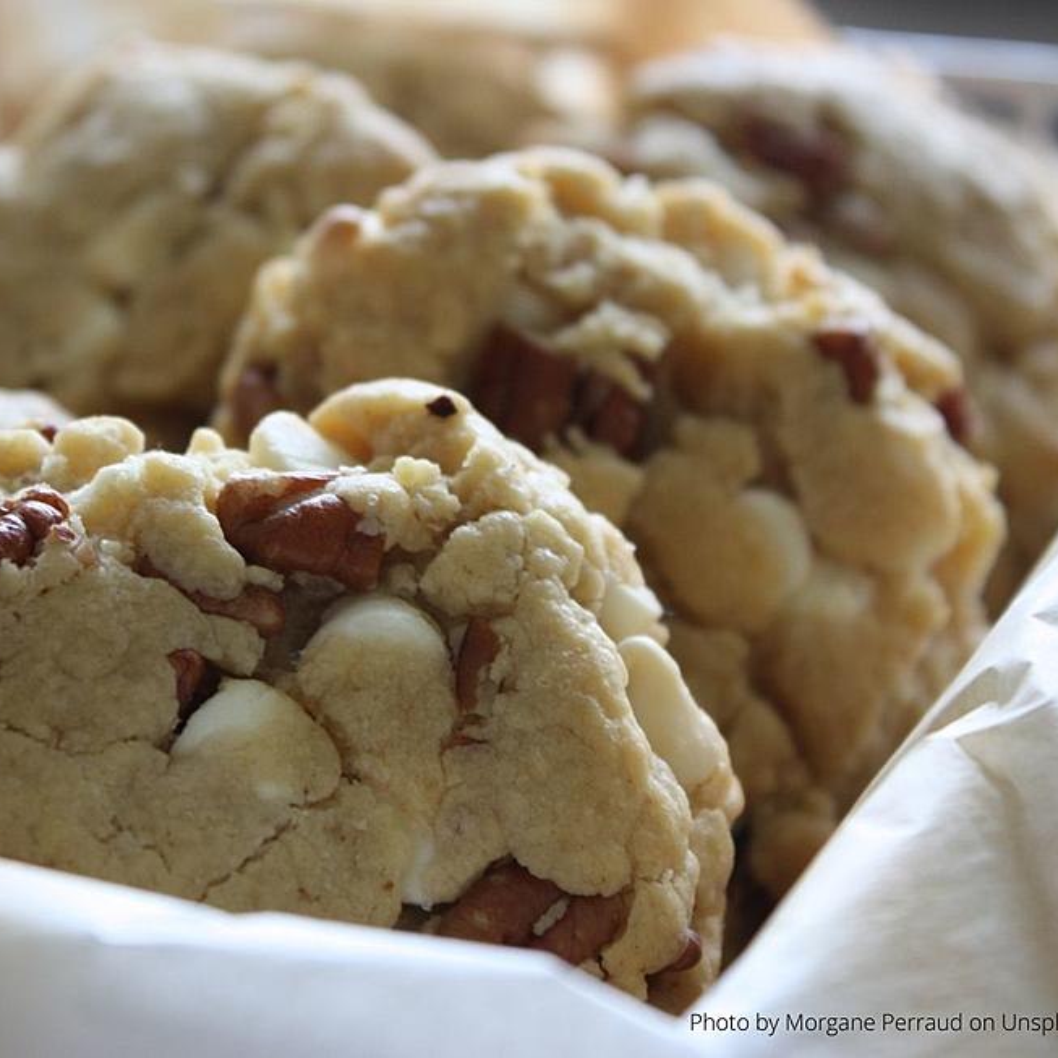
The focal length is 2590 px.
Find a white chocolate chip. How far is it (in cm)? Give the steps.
Pixel: (263, 741)
Edge pixels: (196, 710), (337, 776)
Size in pixels = √((337 − 196)² + (776 − 710)²) = 156 px
Real size ≈ 1.1 cm
Distance from the camera = focal length × real size / size in pixels = 2590 × 1.1 / 156 = 18.3 cm
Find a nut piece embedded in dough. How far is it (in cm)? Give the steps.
Pixel: (298, 527)
Edge pixels: (221, 493), (378, 564)
Size in pixels = √((378 − 221)² + (564 − 493)²) = 172 px
Real size ≈ 1.3 cm
Distance from the camera = focal length × real size / size in pixels = 2590 × 1.3 / 172 = 19.6 cm
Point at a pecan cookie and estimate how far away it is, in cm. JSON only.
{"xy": [274, 682], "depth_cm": 19.5}
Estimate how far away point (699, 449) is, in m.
0.237
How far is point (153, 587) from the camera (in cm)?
19.5
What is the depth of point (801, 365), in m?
0.238
